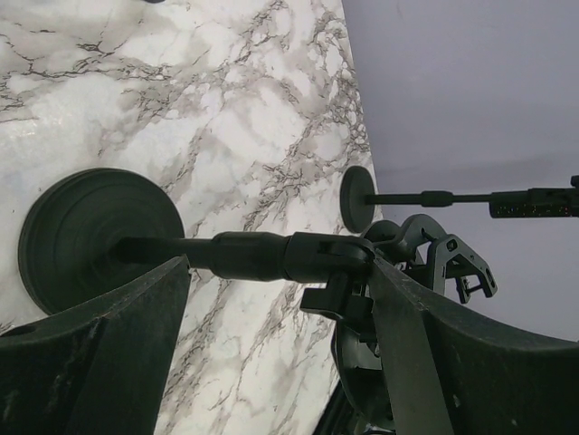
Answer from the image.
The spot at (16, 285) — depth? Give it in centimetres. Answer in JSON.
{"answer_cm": 20.2}
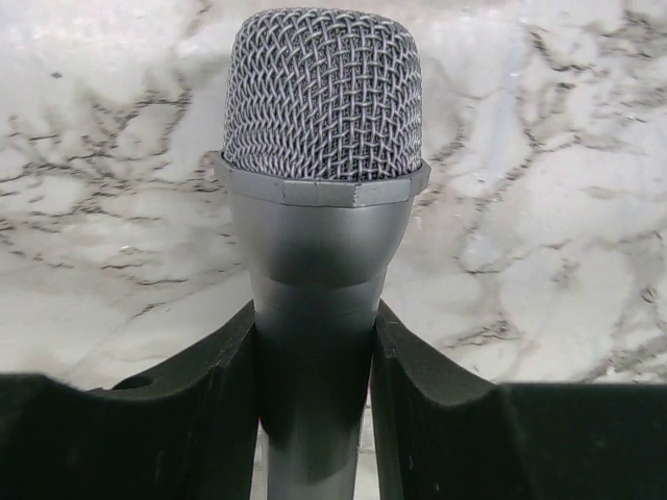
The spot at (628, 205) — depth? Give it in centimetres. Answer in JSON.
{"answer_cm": 19.4}
